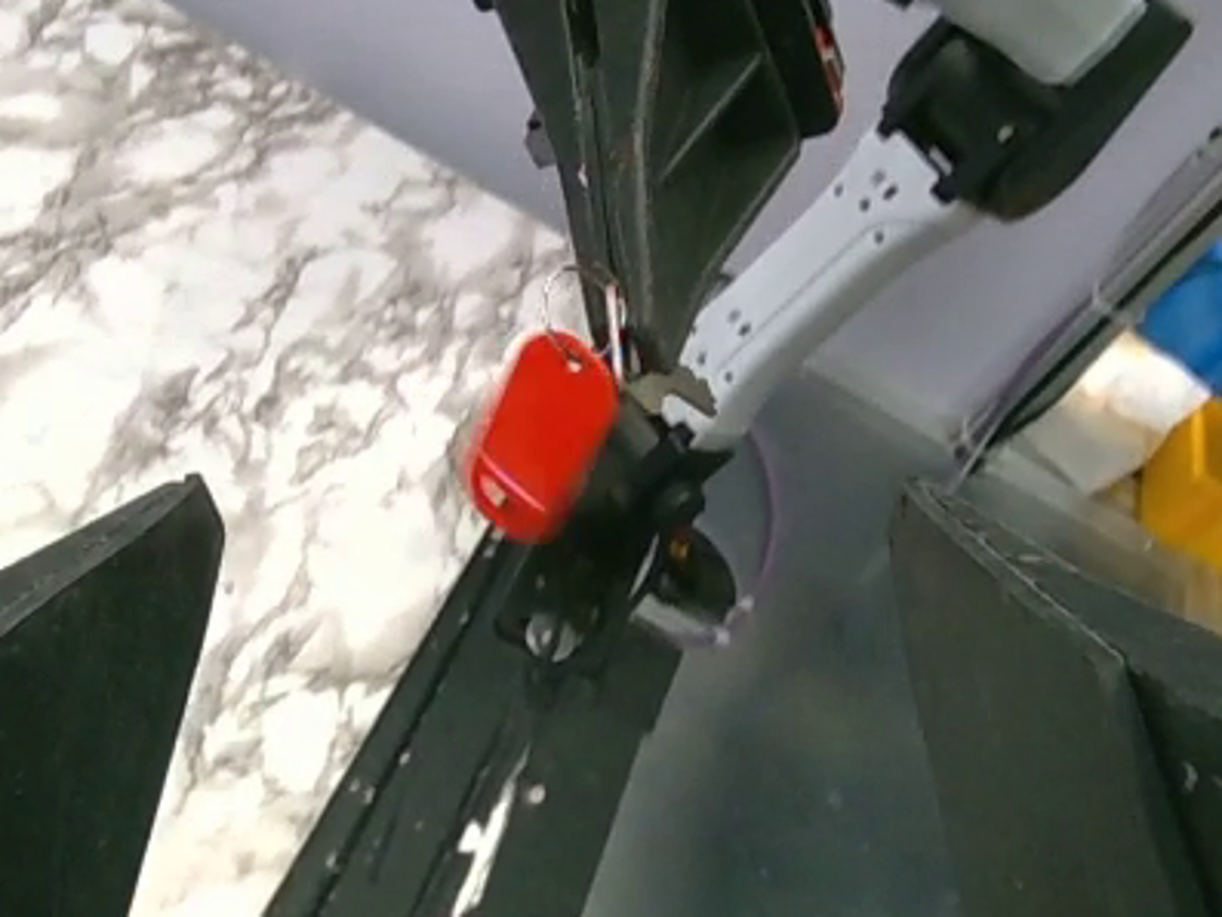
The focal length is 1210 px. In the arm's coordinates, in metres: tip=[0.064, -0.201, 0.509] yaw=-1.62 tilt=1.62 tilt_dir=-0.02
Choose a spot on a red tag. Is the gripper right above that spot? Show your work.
Red tag: pixel (555, 410)
Spot straight below the gripper: below the image
Gap right in the image ≈ 0.015 m
Gap up in the image ≈ 0.058 m
Image right, in the arm's axes = (cos(yaw), sin(yaw)) = (cos(-1.62), sin(-1.62)) = (-0.049, -0.999)
Image up, in the arm's axes = (-sin(yaw), cos(yaw)) = (0.999, -0.049)
Move = gap right × image right + gap up × image up = 0.015 × (-0.049, -0.999) + 0.058 × (0.999, -0.049) = (0.057, -0.018) m
New position = tip + move = (0.064, -0.201) + (0.057, -0.018) = (0.121, -0.219) m
Length of the move = √(0.057² + (-0.018)²) = 0.060 m
Lined up (within 0.02 m)? 0.060 ≥ 0.02, so no
